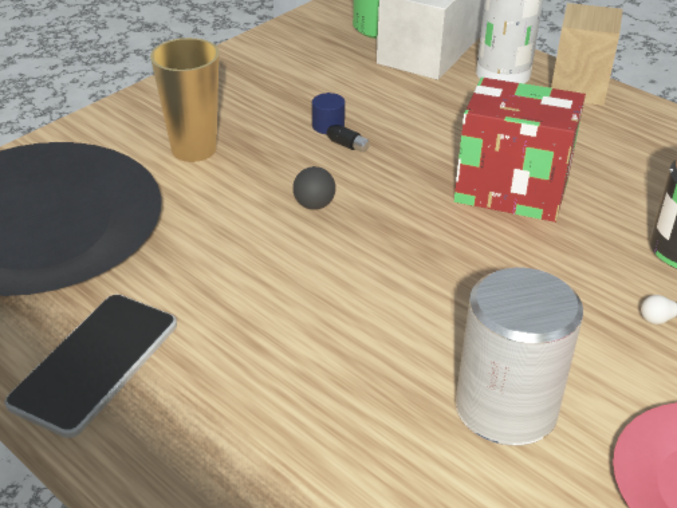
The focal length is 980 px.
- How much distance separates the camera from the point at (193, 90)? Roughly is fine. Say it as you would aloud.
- ninety-two centimetres
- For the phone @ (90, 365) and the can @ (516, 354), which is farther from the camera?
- the phone
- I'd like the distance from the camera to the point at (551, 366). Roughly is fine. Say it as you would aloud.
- sixty-six centimetres
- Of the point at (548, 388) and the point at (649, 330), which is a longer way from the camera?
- the point at (649, 330)
